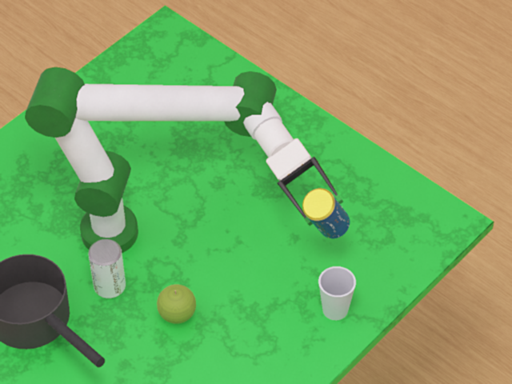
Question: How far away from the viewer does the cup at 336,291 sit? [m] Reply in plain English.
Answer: Maybe 3.01 m.

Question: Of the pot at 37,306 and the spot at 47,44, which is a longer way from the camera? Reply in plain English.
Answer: The spot at 47,44 is the farther one.

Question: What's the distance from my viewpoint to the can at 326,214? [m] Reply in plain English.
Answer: 2.85 m from the camera.

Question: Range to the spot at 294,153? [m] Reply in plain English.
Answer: 2.97 m from the camera.

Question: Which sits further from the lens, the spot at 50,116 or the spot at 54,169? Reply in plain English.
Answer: Probably the spot at 54,169.

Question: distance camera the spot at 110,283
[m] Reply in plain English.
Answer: The spot at 110,283 sits about 2.99 m away.

